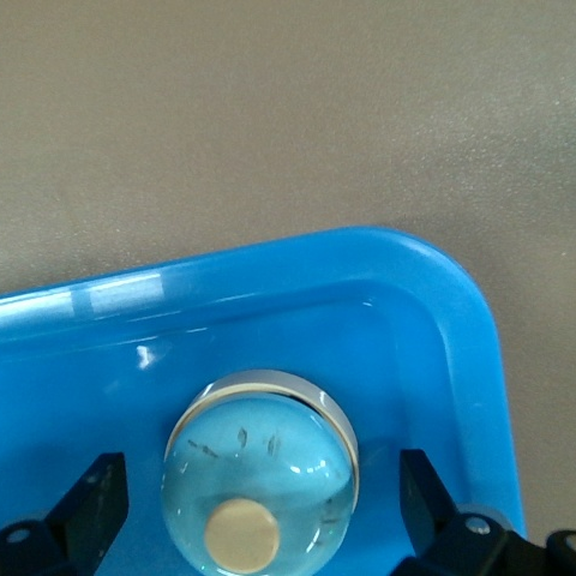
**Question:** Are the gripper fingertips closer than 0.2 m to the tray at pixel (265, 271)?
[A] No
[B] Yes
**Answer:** B

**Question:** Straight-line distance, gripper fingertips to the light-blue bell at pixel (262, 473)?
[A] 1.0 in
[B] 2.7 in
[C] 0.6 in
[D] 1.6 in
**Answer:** D

